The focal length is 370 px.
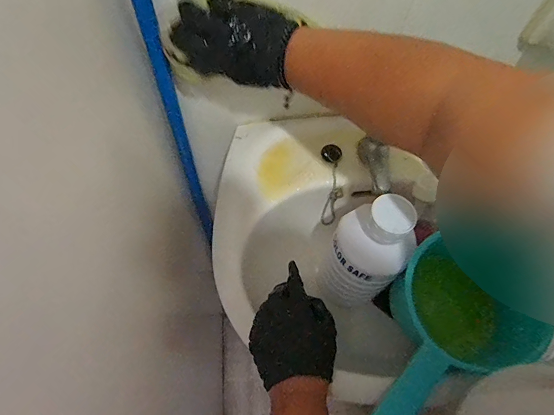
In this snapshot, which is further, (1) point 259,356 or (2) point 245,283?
(2) point 245,283

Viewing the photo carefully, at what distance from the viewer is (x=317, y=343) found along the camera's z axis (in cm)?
40.3

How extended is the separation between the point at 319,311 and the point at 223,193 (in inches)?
8.19

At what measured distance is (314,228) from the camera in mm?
594

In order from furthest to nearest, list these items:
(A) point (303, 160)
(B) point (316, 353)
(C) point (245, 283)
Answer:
1. (A) point (303, 160)
2. (C) point (245, 283)
3. (B) point (316, 353)

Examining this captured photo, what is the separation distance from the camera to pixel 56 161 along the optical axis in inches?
17.66

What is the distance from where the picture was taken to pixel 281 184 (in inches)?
20.58

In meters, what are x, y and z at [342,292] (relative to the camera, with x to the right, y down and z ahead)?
(0.100, 0.130, 0.570)

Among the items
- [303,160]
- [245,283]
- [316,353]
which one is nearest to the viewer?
[316,353]

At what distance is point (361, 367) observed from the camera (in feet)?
1.73

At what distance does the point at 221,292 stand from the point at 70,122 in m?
0.28

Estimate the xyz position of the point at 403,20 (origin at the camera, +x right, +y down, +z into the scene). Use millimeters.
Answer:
(182, -270, 540)

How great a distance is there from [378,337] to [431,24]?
45.3cm

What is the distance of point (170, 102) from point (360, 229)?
11.80 inches

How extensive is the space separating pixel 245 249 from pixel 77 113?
0.894 ft

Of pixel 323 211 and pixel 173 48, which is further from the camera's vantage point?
pixel 323 211

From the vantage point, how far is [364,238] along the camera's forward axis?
42.1 cm

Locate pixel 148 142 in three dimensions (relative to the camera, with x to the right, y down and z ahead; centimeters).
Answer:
(-18.1, -9.2, 52.1)

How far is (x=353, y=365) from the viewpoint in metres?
0.53

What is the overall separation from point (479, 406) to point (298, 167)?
0.35 metres

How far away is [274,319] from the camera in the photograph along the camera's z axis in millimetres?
421

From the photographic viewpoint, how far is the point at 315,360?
1.297ft

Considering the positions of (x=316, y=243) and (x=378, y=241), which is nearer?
(x=378, y=241)
